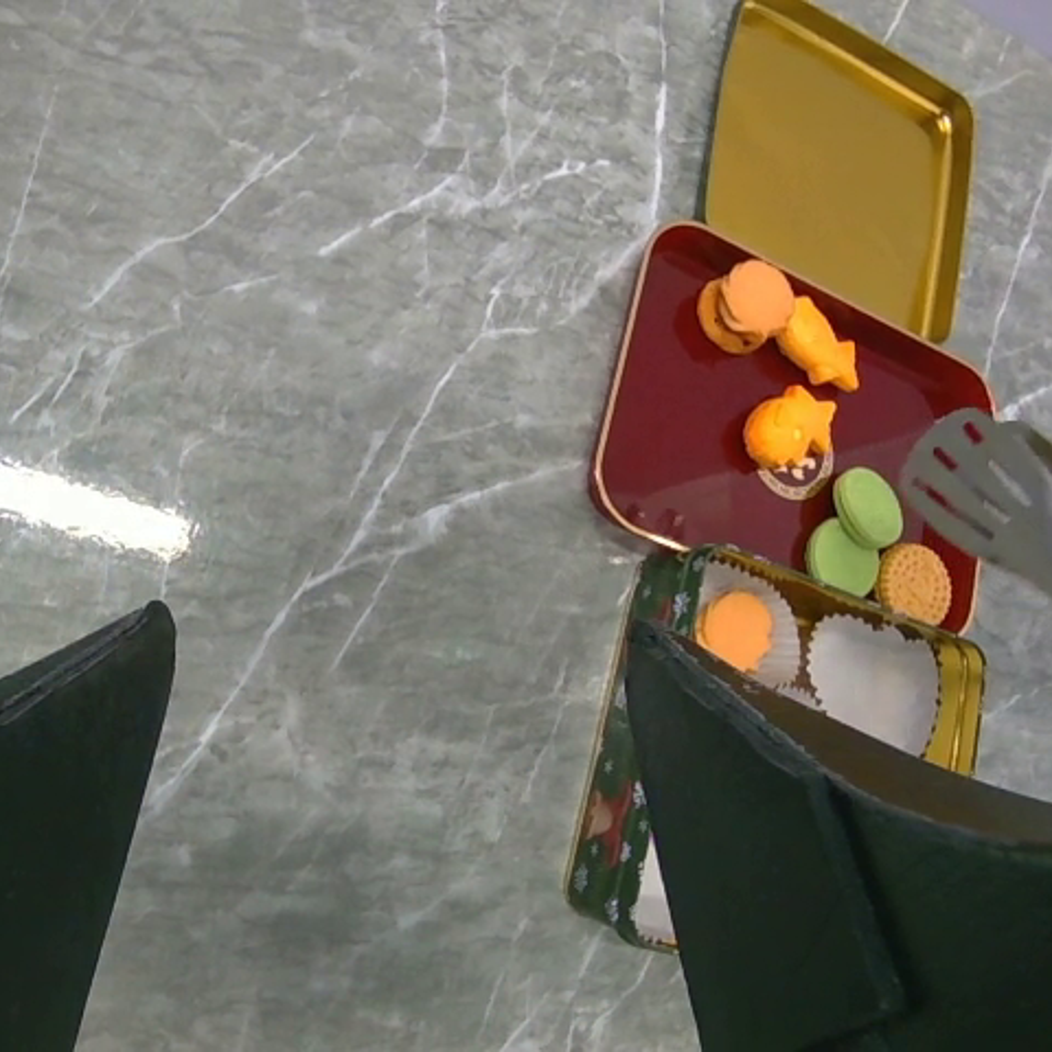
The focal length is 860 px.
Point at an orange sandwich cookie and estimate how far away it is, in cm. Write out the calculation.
Position in the image: (748, 305)
Endpoints: (706, 333), (785, 281)
Apparent span = sqrt((785 - 706)^2 + (333 - 281)^2) = 95 px
Real span ≈ 4.6 cm
Depth = focal length * real span / apparent span = 860 * 4.6 / 95 = 41.6 cm
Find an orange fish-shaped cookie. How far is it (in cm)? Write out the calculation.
Position in the image: (787, 428)
Endpoints: (777, 397), (805, 459)
Apparent span = sqrt((805 - 777)^2 + (459 - 397)^2) = 68 px
Real span ≈ 3.5 cm
Depth = focal length * real span / apparent span = 860 * 3.5 / 68 = 44.3 cm
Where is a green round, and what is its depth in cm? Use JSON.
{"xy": [836, 557], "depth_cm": 44.4}
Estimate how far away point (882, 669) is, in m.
0.440
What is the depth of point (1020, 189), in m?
0.552
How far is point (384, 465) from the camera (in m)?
0.382
